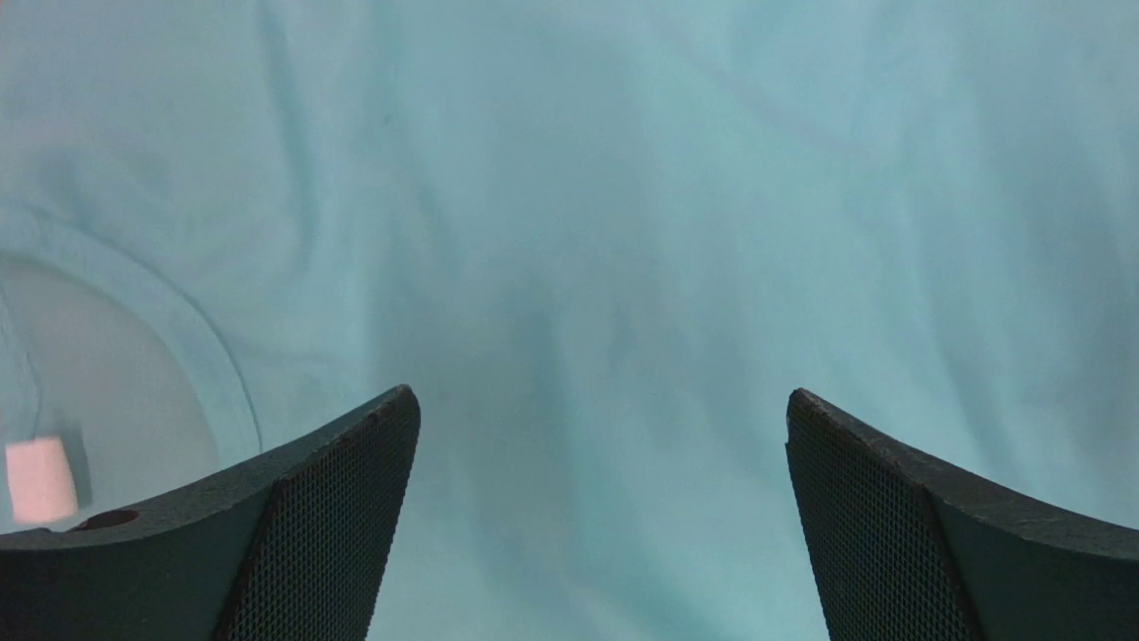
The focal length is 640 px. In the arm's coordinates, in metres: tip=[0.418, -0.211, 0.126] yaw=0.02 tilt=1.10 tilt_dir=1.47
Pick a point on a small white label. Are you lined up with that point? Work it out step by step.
Small white label: pixel (39, 481)
Where the gripper would land if lowered straight down: (539, 431)
Offset right in the picture ≈ -0.168 m
Offset up in the picture ≈ -0.021 m
Picture right, in the arm's axes = (cos(yaw), sin(yaw)) = (cos(0.02), sin(0.02)) = (1.000, 0.020)
Picture up, in the arm's axes = (-sin(yaw), cos(yaw)) = (-0.020, 1.000)
Move = offset right × picture right + offset up × picture up = -0.168 × (1.000, 0.020) + (-0.021) × (-0.020, 1.000) = (-0.168, -0.024) m
Goal = tip + move = (0.418, -0.211) + (-0.168, -0.024) = (0.250, -0.235) m
Length of the move = √((-0.168)² + (-0.024)²) = 0.170 m
Lined up (within 0.02 m)? 0.170 ≥ 0.02, so no
